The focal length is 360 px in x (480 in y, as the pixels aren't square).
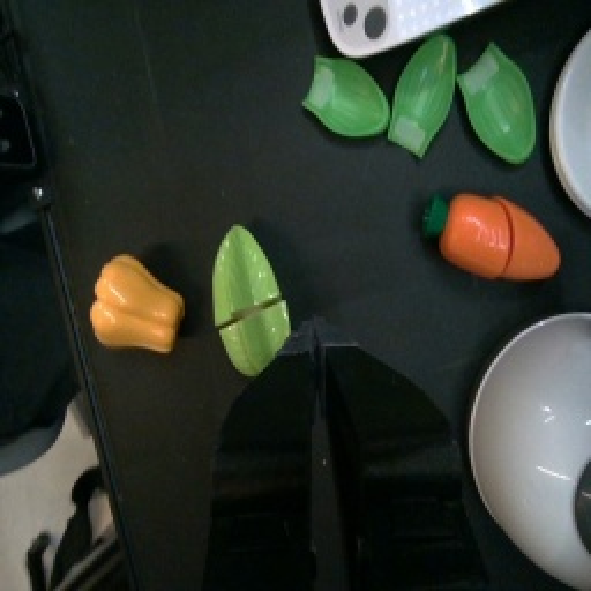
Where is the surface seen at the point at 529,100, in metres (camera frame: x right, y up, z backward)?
(0.146, 0.091, -0.225)

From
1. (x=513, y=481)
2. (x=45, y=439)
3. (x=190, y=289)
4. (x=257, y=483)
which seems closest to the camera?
(x=257, y=483)

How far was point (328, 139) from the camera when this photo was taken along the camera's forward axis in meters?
0.26

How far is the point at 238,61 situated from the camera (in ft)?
0.86

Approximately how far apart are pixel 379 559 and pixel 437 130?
220 mm

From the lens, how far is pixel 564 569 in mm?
220

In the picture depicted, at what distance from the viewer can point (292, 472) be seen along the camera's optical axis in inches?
2.78

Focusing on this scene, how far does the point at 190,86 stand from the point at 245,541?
0.26m

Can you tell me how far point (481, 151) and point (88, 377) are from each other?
0.32 meters

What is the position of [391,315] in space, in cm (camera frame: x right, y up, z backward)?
(6.6, -1.1, -25.4)

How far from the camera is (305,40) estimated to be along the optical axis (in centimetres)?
25.4

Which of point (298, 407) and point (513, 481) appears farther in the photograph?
point (513, 481)

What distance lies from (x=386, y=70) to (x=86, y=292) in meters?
0.26

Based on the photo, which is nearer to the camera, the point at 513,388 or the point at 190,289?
the point at 513,388

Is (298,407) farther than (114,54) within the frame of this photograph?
No

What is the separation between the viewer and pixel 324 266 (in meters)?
0.26

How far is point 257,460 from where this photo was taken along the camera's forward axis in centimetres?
7.1

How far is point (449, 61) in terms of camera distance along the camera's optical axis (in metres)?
0.23

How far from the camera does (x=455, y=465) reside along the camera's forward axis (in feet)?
0.23

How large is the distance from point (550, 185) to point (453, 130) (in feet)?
0.22

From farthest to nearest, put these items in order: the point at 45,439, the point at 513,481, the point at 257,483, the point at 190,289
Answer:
1. the point at 45,439
2. the point at 190,289
3. the point at 513,481
4. the point at 257,483

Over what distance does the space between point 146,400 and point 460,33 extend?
301mm

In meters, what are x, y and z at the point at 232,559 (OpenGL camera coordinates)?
(-0.012, -0.036, -0.066)
